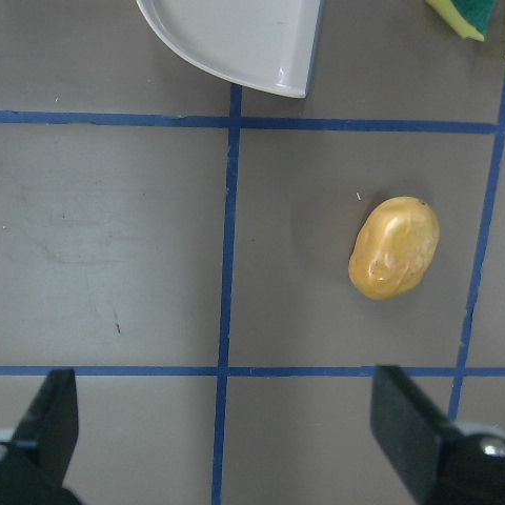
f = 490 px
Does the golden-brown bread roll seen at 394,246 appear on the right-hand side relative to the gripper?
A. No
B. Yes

B.

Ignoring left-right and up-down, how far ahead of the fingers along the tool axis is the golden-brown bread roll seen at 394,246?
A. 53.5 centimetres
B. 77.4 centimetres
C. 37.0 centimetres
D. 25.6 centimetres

D.

